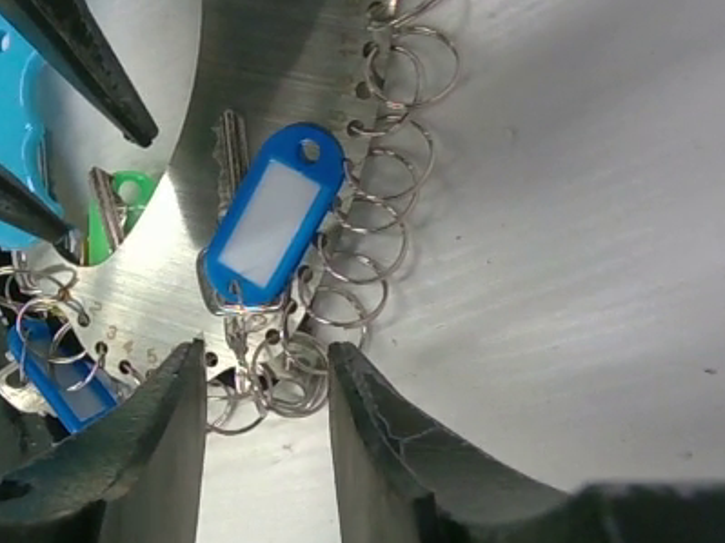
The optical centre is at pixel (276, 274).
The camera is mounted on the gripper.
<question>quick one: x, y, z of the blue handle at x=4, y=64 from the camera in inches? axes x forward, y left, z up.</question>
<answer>(7.9, 3.0, 2.3)</answer>
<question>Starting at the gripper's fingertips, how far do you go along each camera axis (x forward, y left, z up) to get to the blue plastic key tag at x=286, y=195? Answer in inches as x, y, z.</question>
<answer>(1.1, -0.2, 1.4)</answer>
